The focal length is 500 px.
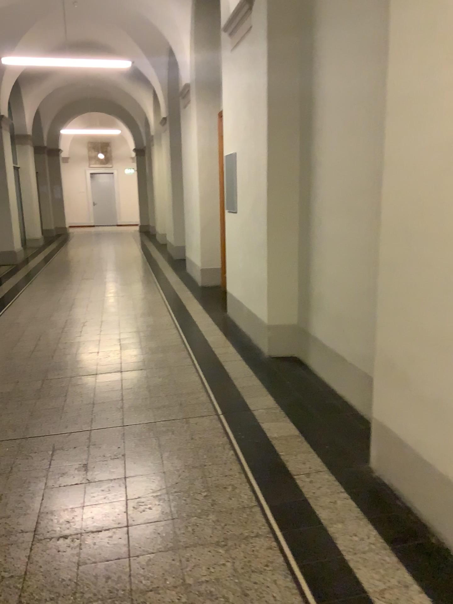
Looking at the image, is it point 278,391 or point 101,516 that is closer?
point 101,516

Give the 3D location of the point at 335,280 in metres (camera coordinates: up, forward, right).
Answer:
(0.10, 3.59, 0.78)

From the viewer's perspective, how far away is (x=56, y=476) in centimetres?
260

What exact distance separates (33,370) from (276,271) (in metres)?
2.20

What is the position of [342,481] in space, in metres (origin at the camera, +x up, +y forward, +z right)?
(-0.93, 2.51, 0.58)

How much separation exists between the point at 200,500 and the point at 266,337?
226 cm

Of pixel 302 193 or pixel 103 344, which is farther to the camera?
pixel 103 344

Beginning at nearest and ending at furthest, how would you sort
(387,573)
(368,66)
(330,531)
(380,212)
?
(387,573) → (330,531) → (380,212) → (368,66)

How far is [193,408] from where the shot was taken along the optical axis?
11.1 feet

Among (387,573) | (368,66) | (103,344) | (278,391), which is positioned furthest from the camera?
(103,344)

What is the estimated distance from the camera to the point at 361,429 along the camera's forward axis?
3053mm

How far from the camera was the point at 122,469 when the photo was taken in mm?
2650

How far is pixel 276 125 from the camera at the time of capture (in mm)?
4016

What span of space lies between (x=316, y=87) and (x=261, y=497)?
2896mm

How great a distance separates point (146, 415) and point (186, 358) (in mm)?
1084

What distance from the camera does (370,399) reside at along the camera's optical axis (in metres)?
3.09

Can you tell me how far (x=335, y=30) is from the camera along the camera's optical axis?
10.9ft

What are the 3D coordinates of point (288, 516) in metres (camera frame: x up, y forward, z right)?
(-0.99, 2.25, 0.28)

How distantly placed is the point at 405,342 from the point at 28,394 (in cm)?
273

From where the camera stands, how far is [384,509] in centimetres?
229

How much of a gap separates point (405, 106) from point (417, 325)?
3.06 feet

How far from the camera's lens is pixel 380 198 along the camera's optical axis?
2.37 metres
